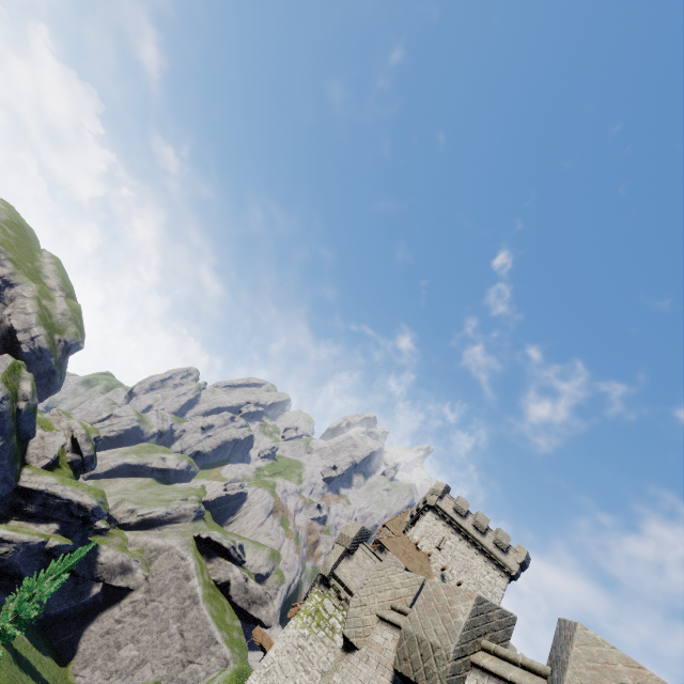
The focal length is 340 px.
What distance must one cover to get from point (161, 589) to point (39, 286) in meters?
58.5

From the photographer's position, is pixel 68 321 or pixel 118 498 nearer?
pixel 118 498

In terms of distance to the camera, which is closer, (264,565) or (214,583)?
(214,583)

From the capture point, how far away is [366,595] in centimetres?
877

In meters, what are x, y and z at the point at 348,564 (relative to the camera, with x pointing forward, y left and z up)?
(22.83, -0.46, -14.87)

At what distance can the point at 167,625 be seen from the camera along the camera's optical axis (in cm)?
4709

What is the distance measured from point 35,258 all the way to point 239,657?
268ft

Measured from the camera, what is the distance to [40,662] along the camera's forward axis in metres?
40.1

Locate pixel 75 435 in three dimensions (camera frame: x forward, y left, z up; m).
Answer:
(53.22, 41.49, -14.55)

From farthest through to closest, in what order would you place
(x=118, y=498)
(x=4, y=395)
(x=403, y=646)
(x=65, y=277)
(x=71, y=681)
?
(x=65, y=277)
(x=118, y=498)
(x=71, y=681)
(x=4, y=395)
(x=403, y=646)

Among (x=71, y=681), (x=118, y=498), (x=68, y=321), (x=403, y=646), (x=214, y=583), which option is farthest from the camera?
(x=68, y=321)

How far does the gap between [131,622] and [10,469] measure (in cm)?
2721

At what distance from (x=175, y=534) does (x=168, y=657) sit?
19.3 meters

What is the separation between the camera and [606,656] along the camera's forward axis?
16.4ft

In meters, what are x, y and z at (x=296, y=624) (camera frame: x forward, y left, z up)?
(20.58, 2.73, -17.01)

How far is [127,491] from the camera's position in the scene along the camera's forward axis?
2739 inches

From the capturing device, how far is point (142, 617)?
1911 inches

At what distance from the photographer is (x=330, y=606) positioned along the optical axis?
21406mm

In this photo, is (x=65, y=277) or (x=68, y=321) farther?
(x=65, y=277)

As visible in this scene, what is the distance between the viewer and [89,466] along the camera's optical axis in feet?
182

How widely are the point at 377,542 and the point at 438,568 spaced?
748 centimetres

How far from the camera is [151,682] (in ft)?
64.3

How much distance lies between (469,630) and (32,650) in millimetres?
60053
